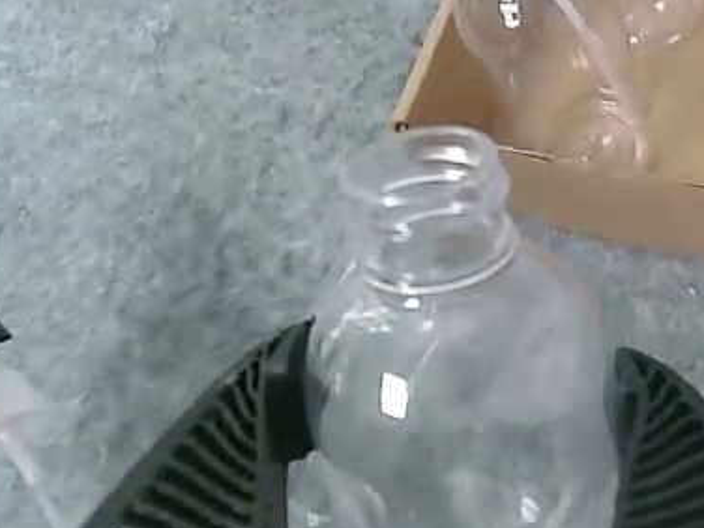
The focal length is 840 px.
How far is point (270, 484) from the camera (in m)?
0.102
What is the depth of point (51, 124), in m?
0.387
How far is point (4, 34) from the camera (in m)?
0.435
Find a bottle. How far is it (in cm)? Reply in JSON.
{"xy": [459, 358], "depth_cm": 11.9}
